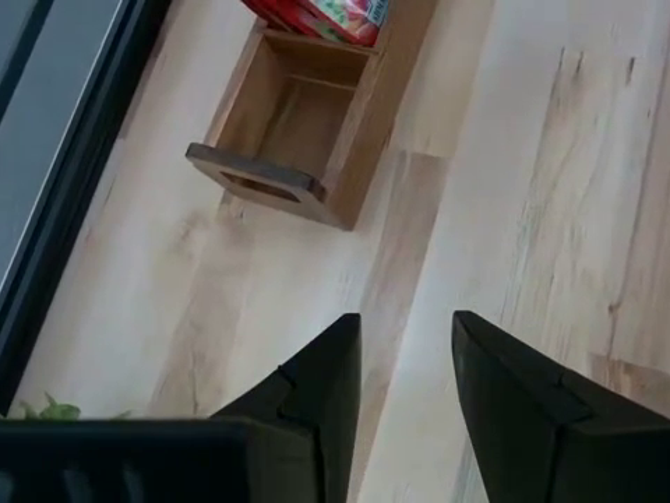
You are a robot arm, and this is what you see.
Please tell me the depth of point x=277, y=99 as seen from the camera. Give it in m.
~0.276 meters
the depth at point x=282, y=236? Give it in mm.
~269 millimeters
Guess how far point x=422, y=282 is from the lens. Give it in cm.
~24.0 centimeters
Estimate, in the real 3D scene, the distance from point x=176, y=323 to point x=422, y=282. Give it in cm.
~14.7 centimeters
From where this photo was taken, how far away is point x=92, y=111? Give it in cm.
~31.1 centimeters
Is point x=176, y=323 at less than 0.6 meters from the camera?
Yes
